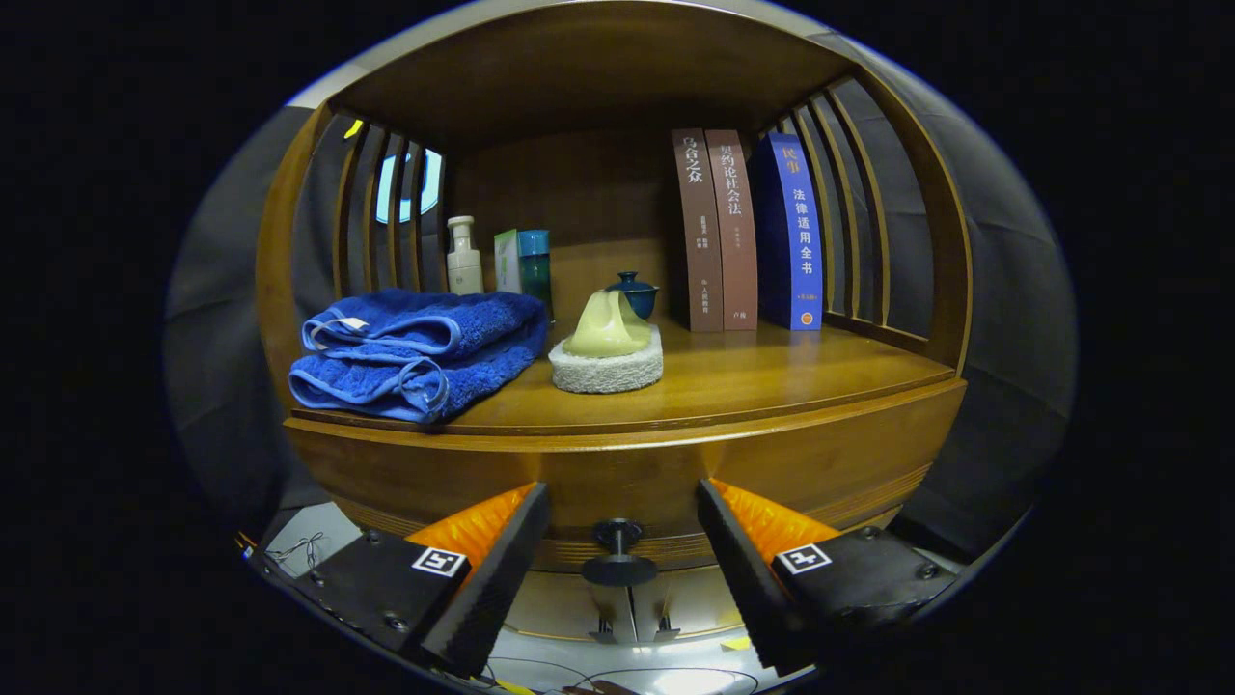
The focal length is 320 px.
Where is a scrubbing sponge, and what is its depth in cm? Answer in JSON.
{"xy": [585, 375], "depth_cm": 17.9}
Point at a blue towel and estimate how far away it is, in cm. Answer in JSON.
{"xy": [435, 348], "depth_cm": 15.9}
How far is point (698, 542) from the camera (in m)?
0.141
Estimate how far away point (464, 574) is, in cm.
5.7
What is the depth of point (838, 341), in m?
0.252
